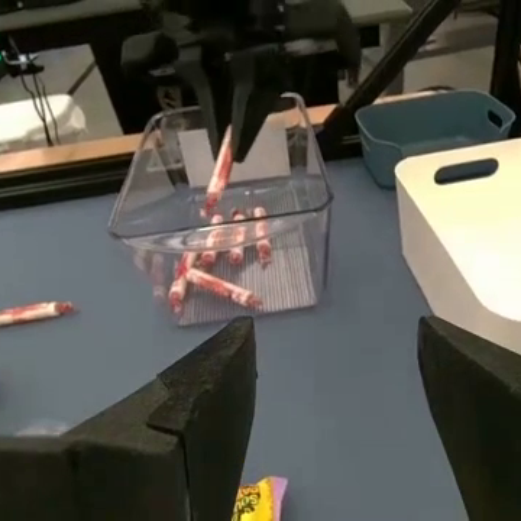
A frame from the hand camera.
So in this frame, is the gripper off to the left or the right of the striped pink-red candy roll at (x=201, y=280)? Answer: right
Is a 40 centimeters forward movement of the gripper going to undershoot the striped pink-red candy roll with the fingertips? Yes or no? Answer: no
